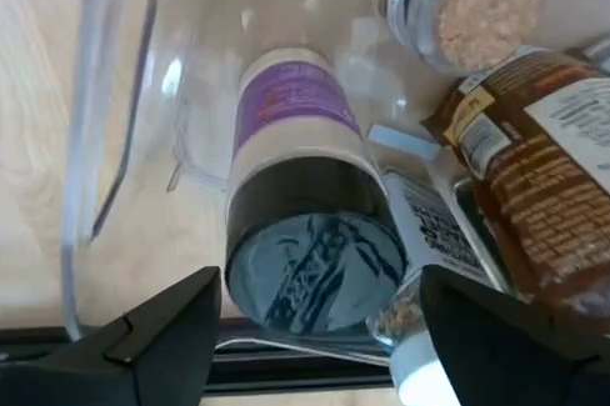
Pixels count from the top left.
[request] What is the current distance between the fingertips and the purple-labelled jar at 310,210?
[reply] ~1.2 inches.
